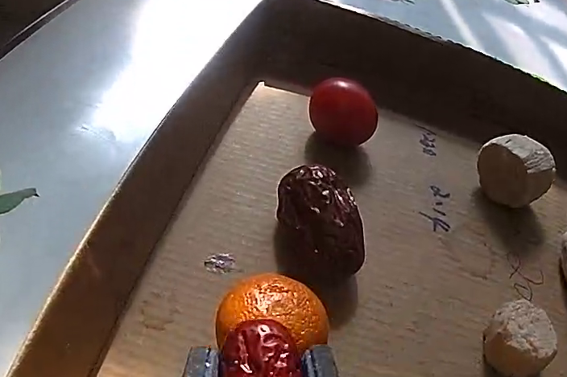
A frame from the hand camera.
A grasp on the smooth round red cherry tomato at column 343, row 112 requires a jaw opening of about three centimetres.
